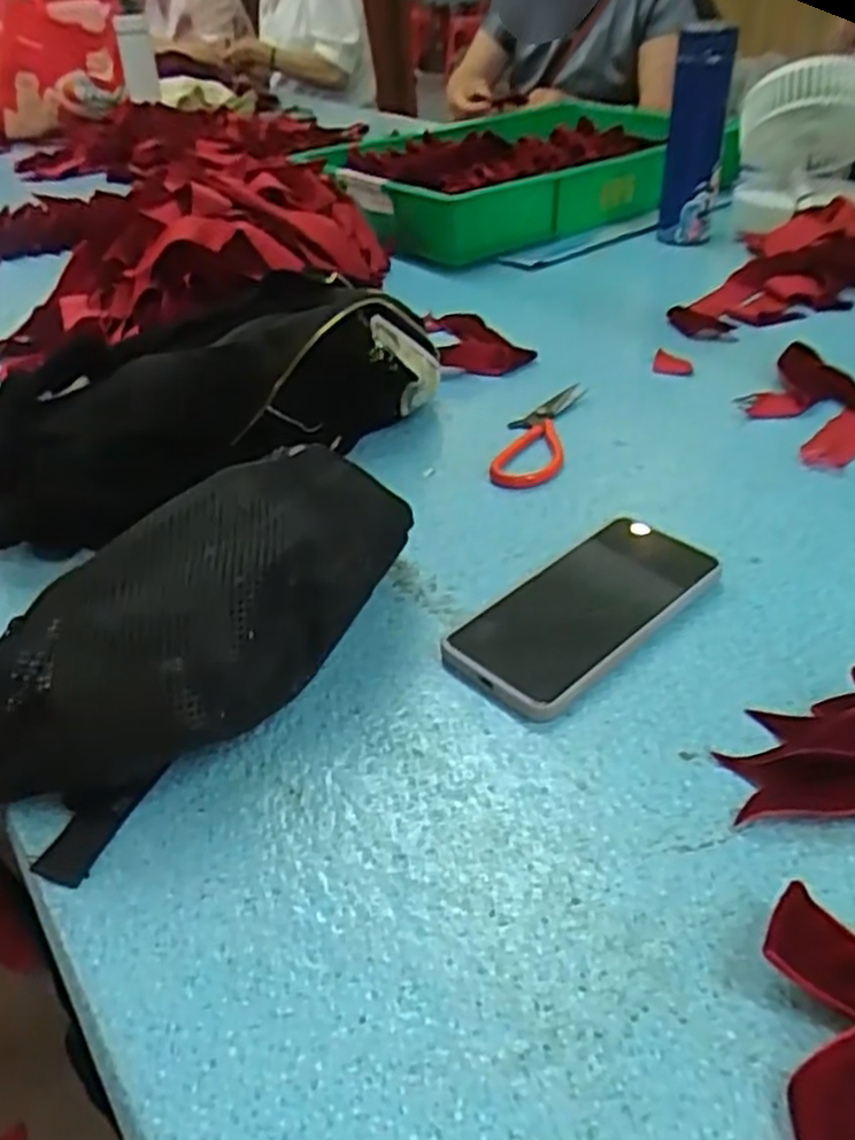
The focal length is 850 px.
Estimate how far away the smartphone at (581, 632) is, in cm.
47.5
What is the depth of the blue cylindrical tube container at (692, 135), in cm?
94.5
